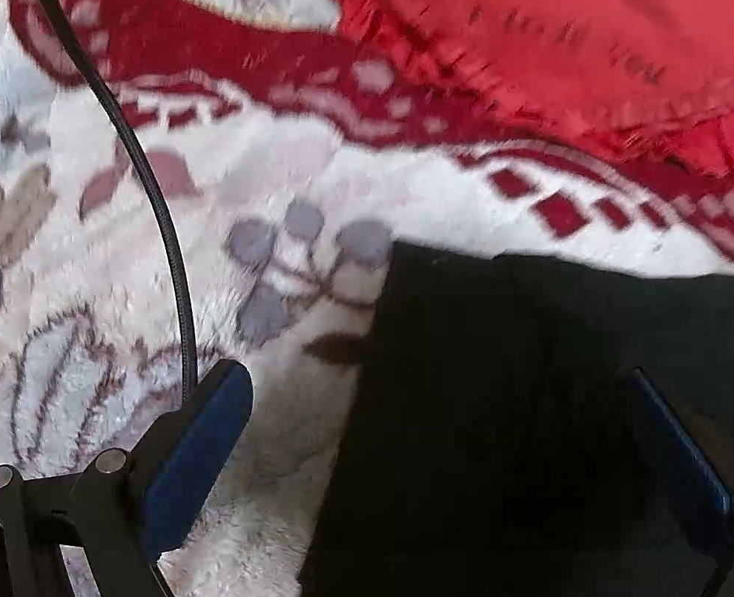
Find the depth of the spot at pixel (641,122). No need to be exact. Around 248 mm.
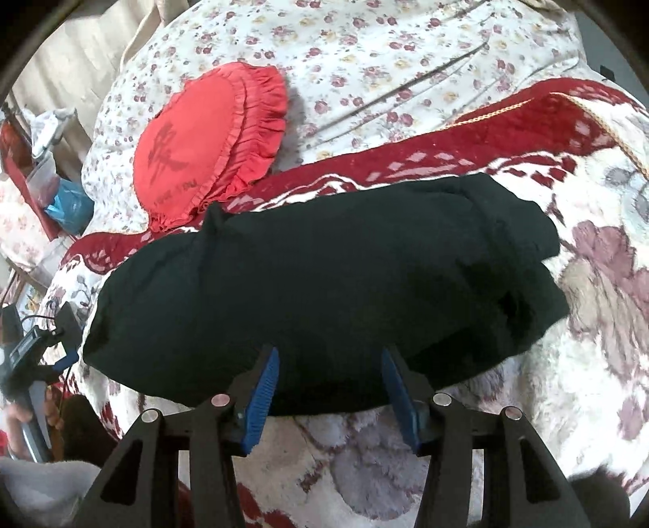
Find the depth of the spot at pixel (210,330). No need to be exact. Around 161 mm.
